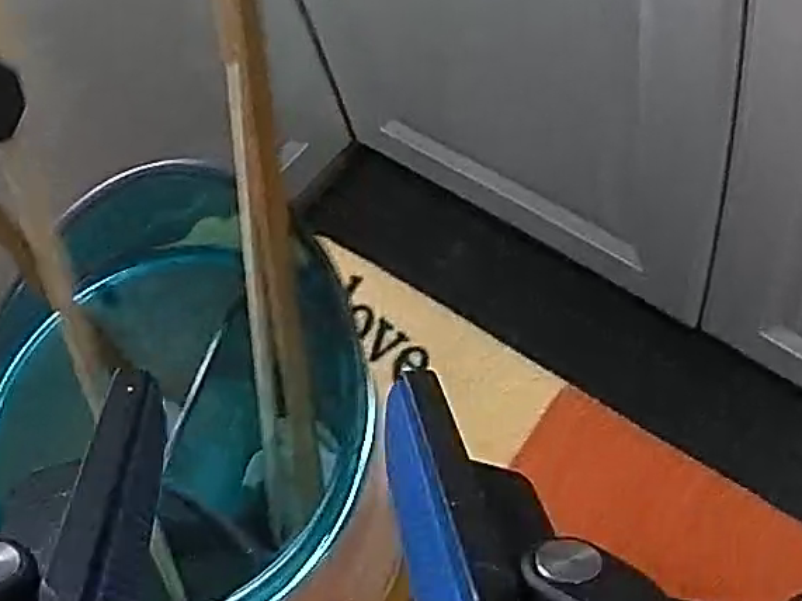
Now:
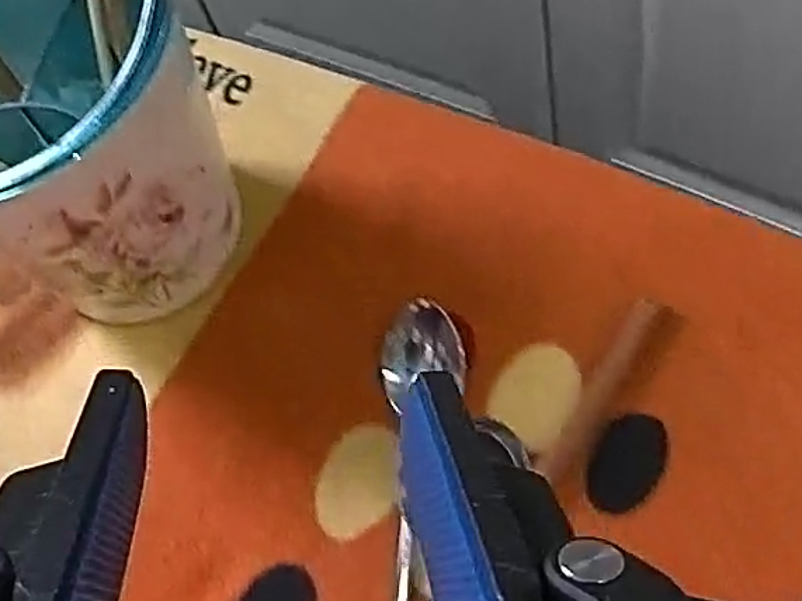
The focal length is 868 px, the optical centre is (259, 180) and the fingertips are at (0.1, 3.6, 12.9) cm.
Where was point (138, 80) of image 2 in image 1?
[334, 485]
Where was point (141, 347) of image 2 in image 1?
out of view
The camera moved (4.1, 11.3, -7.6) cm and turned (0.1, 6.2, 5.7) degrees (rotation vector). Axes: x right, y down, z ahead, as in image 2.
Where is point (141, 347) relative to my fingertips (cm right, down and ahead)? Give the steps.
In image 1: out of view, so can't triangulate
Estimated depth ≈ 34.7 cm
Right of the camera = (x − centre x) × depth ÷ focal length = (141 − 259) × 34.7 ÷ 868 = -4.7 cm
Down from the camera = (y − centre y) × depth ÷ focal length = (347 − 180) × 34.7 ÷ 868 = 6.7 cm
From the fingertips = (right, down, depth) − fingertips = (-4.7, 6.7, 34.7) − (0.1, 3.6, 12.9) = (-4.8, 3.1, 21.8) cm
Between the fingers? no
